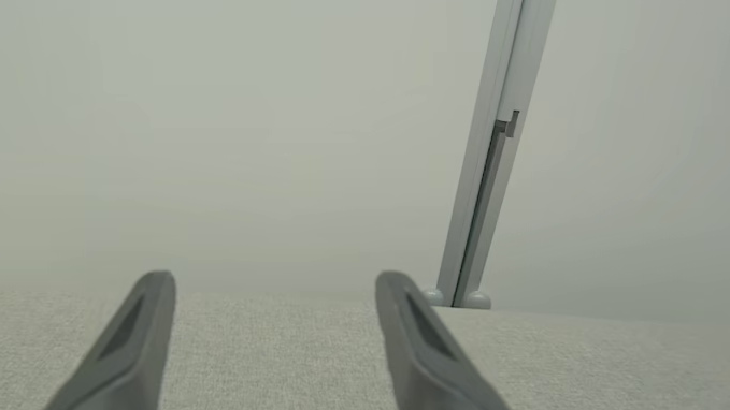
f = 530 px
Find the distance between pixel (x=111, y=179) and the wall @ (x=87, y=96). About 11.3 cm
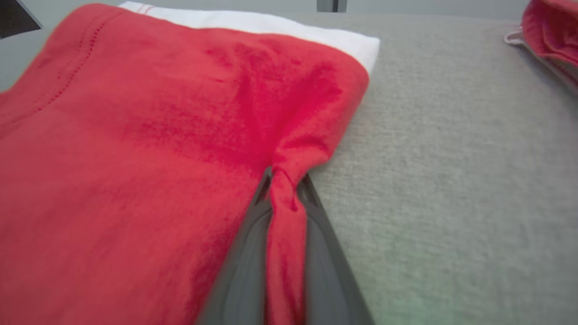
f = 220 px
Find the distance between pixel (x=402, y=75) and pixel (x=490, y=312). About 12.3 cm
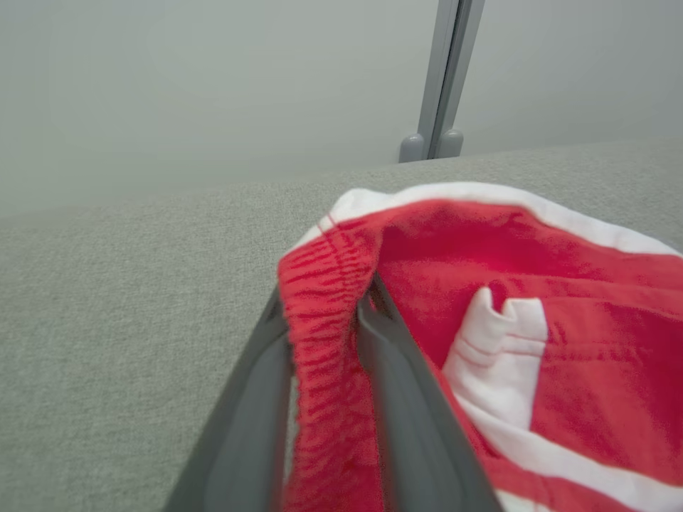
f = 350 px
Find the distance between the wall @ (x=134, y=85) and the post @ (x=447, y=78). About 44.9 cm
